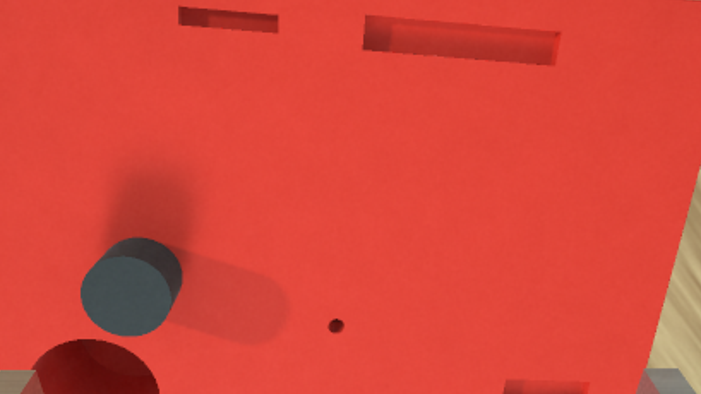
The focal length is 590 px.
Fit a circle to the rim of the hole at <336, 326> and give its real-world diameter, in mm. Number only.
5

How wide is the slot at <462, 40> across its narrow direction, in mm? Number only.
8

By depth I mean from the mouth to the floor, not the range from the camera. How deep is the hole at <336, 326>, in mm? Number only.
7

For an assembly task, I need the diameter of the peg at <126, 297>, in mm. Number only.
21

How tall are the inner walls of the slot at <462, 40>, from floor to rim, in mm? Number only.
3

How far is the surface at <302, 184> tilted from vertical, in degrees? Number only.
90

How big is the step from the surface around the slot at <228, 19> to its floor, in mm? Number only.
3

